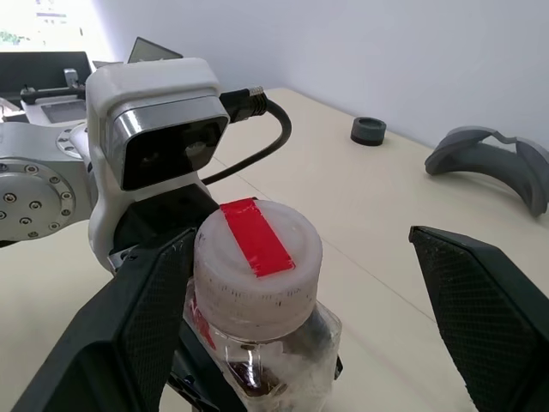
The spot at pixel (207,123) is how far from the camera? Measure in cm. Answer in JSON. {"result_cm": 12.2}
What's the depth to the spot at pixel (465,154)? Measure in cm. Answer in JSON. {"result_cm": 51.6}
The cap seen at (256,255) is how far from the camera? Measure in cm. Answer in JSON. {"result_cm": 9.9}
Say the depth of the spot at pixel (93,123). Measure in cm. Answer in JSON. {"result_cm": 11.9}
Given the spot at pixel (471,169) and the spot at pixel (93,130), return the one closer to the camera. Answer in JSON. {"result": "spot at pixel (93,130)"}
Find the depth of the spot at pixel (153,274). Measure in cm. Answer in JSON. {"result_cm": 7.1}
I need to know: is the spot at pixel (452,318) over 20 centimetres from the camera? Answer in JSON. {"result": false}
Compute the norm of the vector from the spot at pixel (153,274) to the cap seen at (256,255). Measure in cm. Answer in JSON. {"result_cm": 3.5}
